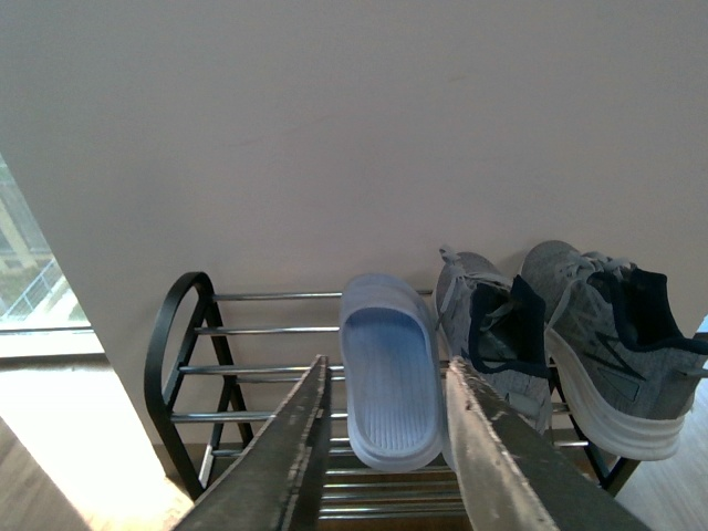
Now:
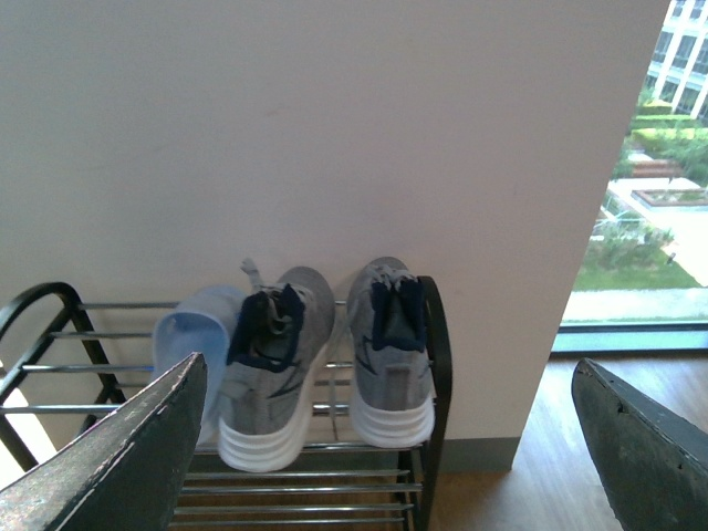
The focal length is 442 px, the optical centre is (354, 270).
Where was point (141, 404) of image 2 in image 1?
on the gripper
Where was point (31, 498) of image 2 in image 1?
on the gripper
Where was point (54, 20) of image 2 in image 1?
out of view
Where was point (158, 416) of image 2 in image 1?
on the gripper
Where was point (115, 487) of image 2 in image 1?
on the gripper
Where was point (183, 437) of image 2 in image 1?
on the gripper
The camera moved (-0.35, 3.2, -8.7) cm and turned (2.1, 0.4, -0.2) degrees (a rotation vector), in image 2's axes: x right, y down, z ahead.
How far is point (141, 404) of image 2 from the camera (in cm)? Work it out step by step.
Same point in image 1: it moves with the camera, so can't triangulate
Depth ≈ 7.9 cm
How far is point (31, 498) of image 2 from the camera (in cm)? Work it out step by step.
Same point in image 1: it moves with the camera, so can't triangulate
Depth ≈ 6.0 cm
